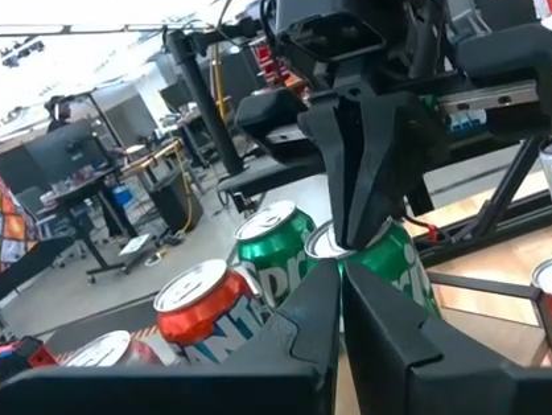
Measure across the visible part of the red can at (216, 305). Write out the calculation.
Real size ~ 6.0 cm
Edges: (169, 342), (246, 282)
Size in pixels = sqrt((246 - 169)**2 + (342 - 282)**2) = 98 px
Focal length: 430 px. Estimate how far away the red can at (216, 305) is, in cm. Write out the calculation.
Depth = focal length * real size / size in pixels = 430 * 6.0 / 98 = 26.3 cm
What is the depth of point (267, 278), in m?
0.317
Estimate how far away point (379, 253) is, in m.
0.218
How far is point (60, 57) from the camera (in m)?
4.734
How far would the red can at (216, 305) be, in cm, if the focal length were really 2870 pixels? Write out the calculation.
Depth = focal length * real size / size in pixels = 2870 * 6.0 / 98 = 175.7 cm
